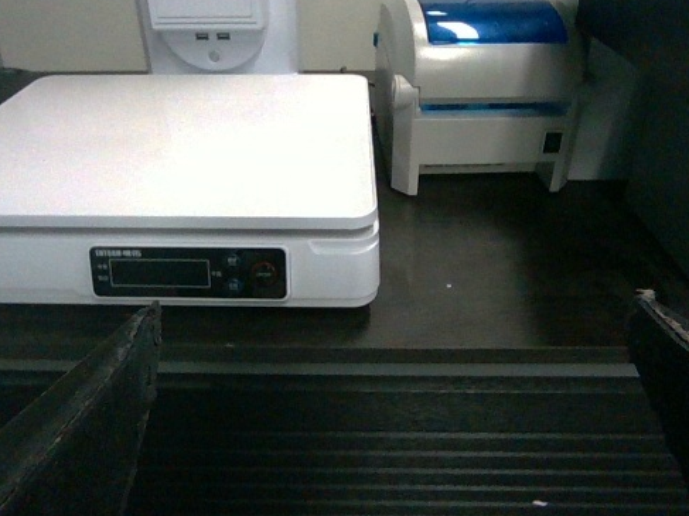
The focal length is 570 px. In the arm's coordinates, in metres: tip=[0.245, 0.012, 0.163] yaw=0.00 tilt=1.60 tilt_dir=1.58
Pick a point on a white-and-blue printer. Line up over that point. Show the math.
White-and-blue printer: at (487, 84)
Spot straight below the gripper: below the image
Gap right in the image ≈ 0.117 m
Gap up in the image ≈ 0.411 m
Image right, in the arm's axes = (cos(yaw), sin(yaw)) = (cos(0.00), sin(0.00)) = (1.000, 0.000)
Image up, in the arm's axes = (-sin(yaw), cos(yaw)) = (0.000, 1.000)
Move = gap right × image right + gap up × image up = 0.117 × (1.000, 0.000) + 0.411 × (0.000, 1.000) = (0.117, 0.411) m
New position = tip + move = (0.245, 0.012) + (0.117, 0.411) = (0.362, 0.423) m
Distance to move = √(0.117² + 0.411²) = 0.427 m
Already lined up (within 0.02 m)? 0.427 ≥ 0.02, so no
